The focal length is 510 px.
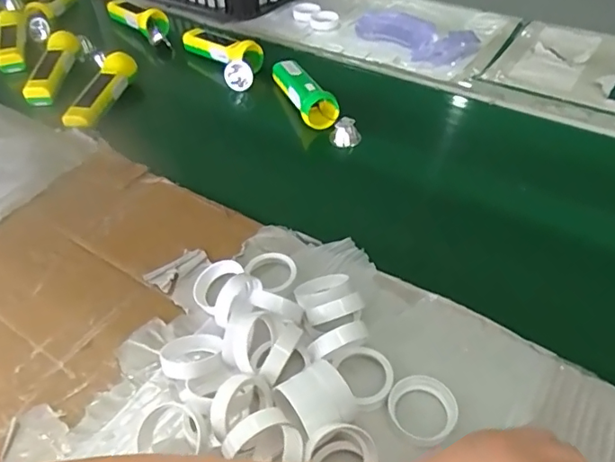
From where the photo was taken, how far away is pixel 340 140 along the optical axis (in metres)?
0.71

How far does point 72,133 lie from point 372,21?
55.1cm

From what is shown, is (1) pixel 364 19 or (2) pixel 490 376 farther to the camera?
(1) pixel 364 19

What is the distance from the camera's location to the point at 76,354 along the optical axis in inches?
18.13

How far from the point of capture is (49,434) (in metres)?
0.41

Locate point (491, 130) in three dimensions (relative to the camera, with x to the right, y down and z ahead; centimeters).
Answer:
(25.8, -14.1, 72.2)

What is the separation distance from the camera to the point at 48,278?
524mm

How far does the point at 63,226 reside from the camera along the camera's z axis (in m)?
0.57

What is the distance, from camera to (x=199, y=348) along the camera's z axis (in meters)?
0.45

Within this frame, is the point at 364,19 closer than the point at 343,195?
No

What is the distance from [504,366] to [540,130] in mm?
395

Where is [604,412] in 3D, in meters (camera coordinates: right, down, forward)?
(0.237, 0.145, 0.409)

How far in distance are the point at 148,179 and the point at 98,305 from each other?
0.20 m

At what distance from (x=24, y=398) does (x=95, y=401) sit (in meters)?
0.06

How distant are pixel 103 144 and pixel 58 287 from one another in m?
0.25

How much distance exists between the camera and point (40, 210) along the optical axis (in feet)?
1.98

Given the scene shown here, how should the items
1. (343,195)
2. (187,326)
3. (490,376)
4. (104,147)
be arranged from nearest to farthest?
(490,376) < (187,326) < (104,147) < (343,195)

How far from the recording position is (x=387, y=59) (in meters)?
0.88

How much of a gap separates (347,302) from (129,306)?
8.54 inches

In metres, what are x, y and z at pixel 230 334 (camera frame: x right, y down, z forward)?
(-0.063, 0.086, 0.422)

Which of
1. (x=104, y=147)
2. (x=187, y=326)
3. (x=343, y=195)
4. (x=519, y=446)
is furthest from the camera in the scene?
(x=343, y=195)

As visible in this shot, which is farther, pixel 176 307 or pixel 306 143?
pixel 306 143

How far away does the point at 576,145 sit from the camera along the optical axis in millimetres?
683
